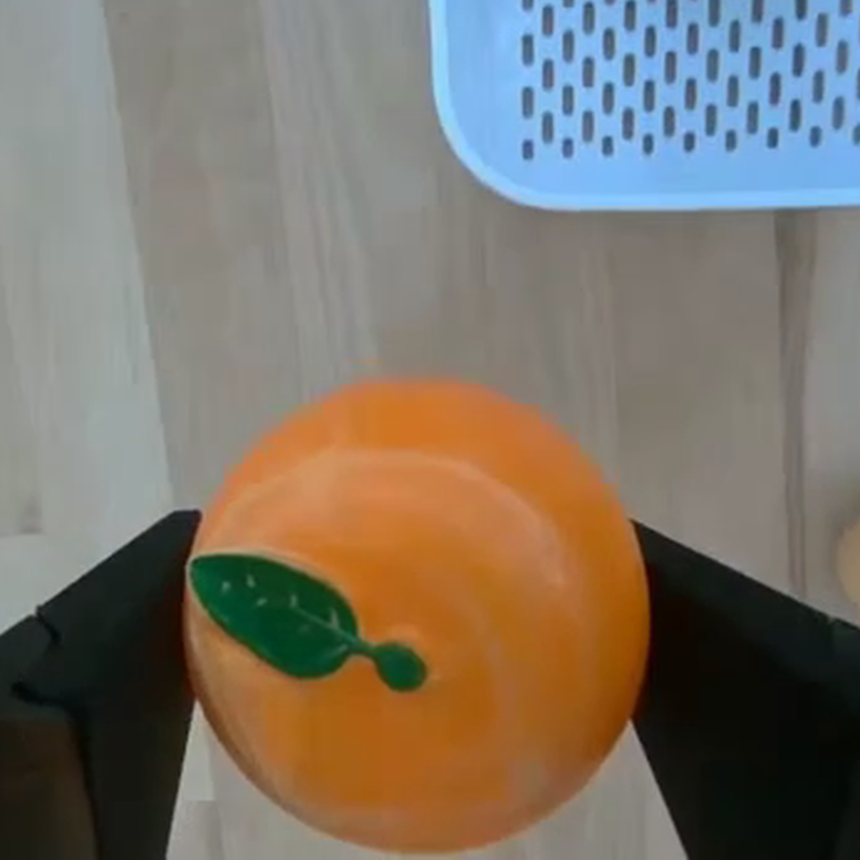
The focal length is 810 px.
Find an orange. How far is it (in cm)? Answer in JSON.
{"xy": [417, 603], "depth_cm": 7.3}
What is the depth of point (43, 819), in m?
0.05
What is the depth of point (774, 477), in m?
0.23
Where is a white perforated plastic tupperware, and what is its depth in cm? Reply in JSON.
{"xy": [653, 87], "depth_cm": 22.6}
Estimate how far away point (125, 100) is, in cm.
24.5
